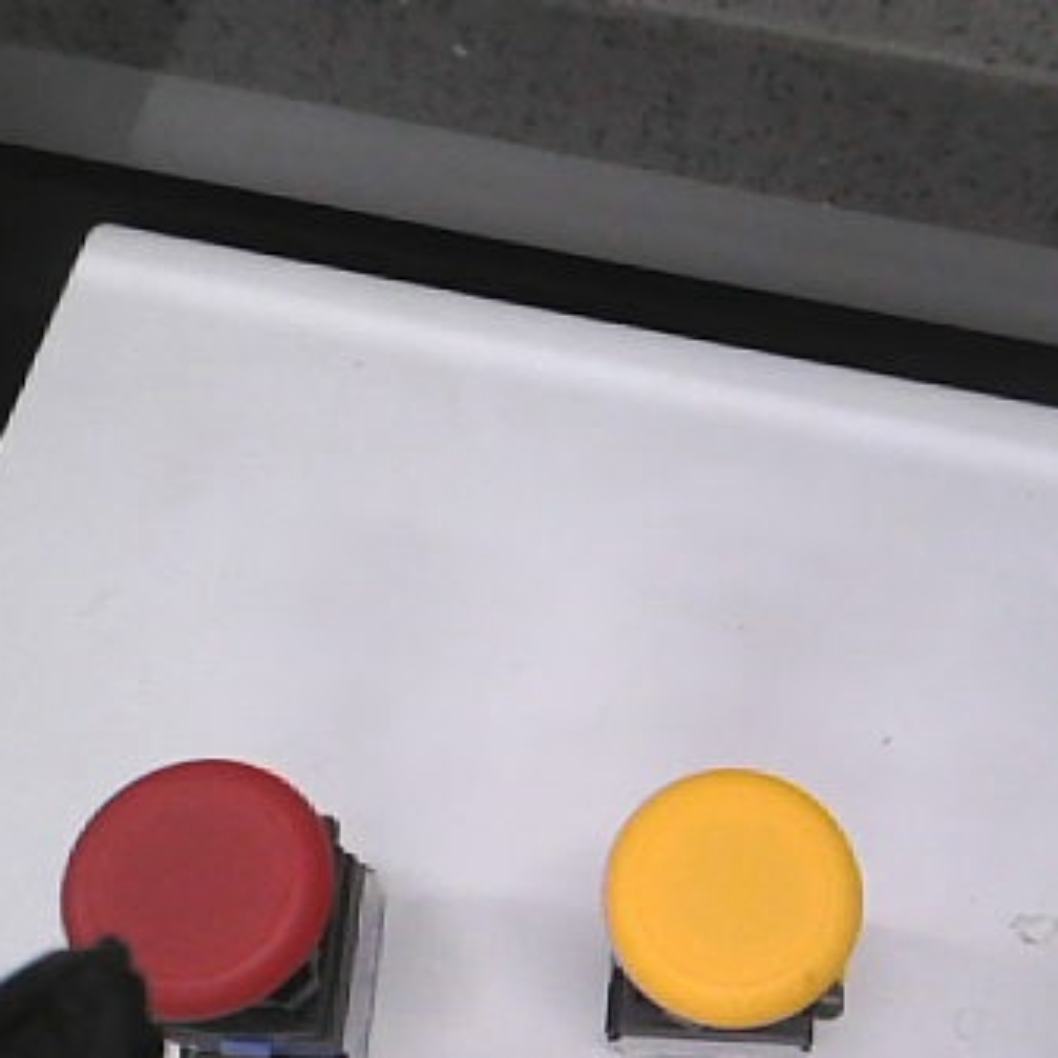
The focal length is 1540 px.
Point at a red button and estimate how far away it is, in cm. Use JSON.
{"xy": [206, 864], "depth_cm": 22.3}
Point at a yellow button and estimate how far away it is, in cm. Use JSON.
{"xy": [732, 895], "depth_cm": 22.5}
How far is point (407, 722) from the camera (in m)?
0.311
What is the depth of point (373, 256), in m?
0.353
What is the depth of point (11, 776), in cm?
30.3
